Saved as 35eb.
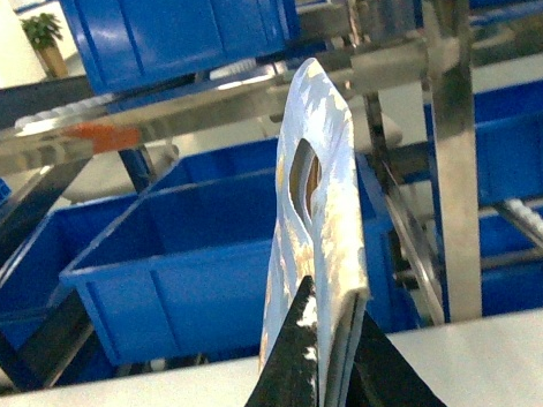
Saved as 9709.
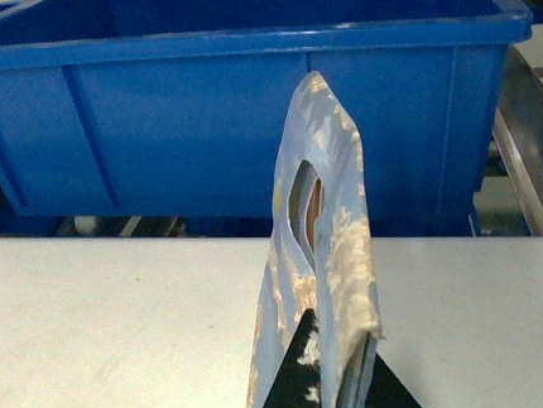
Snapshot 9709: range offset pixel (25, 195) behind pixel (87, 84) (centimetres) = 8.6
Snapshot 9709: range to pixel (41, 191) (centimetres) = 47.5
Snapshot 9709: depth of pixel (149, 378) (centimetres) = 31.6
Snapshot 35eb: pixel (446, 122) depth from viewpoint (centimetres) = 43.3
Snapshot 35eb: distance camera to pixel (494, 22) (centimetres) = 39.2
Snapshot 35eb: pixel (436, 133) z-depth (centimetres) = 44.1
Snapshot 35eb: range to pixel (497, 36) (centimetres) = 39.4
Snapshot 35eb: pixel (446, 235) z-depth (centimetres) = 50.5
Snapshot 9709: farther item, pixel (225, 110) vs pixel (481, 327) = pixel (225, 110)
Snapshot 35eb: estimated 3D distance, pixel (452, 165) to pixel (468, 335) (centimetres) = 22.4
